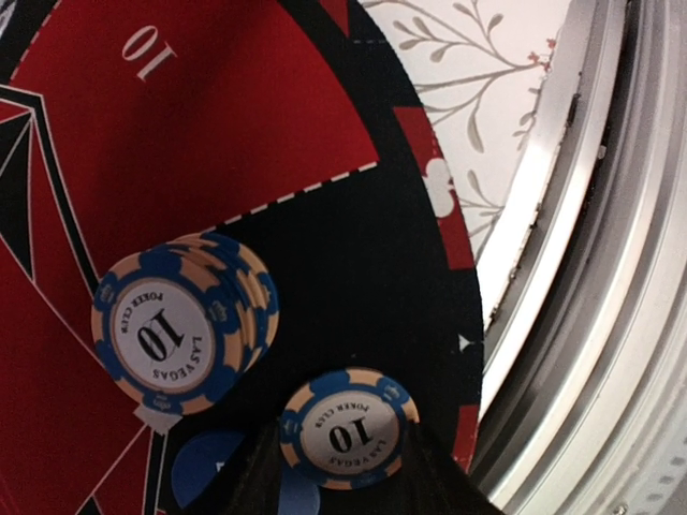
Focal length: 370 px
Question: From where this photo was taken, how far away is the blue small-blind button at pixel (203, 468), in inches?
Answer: Around 3.7in.

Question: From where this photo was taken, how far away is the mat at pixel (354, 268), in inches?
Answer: Around 3.7in.

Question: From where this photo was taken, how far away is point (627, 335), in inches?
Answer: Around 4.0in.

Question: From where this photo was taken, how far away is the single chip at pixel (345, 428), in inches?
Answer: Around 3.6in.

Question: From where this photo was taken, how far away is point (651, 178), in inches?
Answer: Around 3.8in.

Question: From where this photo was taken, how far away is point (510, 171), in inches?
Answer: Around 3.8in.

